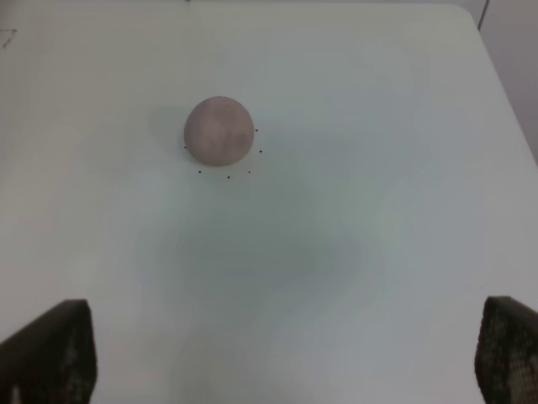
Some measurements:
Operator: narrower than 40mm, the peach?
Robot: no
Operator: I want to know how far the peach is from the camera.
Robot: I'd estimate 463mm.
